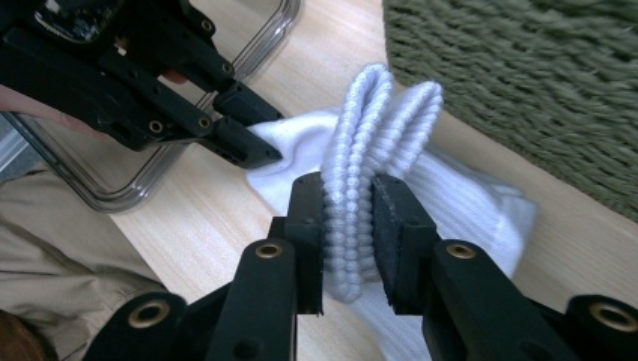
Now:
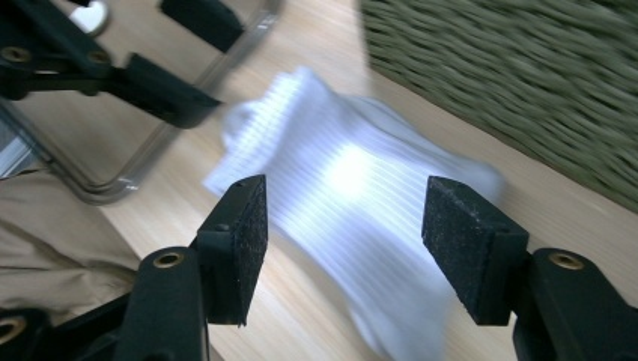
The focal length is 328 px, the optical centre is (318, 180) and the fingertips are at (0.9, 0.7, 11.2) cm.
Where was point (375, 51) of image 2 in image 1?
[399, 63]
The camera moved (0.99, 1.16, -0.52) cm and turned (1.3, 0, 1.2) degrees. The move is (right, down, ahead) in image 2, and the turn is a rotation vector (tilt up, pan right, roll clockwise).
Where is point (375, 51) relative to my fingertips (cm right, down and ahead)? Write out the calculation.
In image 1: (399, 63)
Lens distortion: small
With the camera's turn undone = (399, 63) rotated by (-1.3, 0, -1.2) degrees = (396, 70)
Shift in x = 396 - 375 = 21 px
Pixels from centre = 396 - 318 = 78 px
Depth = (focal length * move right - pixels from centre * move ahead) / shift = (328 * 0.99 - 78 * (-0.52)) / 21 = (324.72 - (-40.56)) / 21 = 365.28 / 21 = 17.4 cm
Right of the camera = (x - centre x) * depth / focal length = (375 - 318) * 17.4 / 328 = 3.0 cm
Down from the camera = (y - centre y) * depth / focal length = (51 - 180) * 17.4 / 328 = -6.8 cm
From the fingertips = (right, down, depth) - fingertips = (3.0, -6.8, 17.4) - (0.9, 0.7, 11.2) = (2.1, -7.5, 6.2) cm
Would closing now pinch that exact spot? no
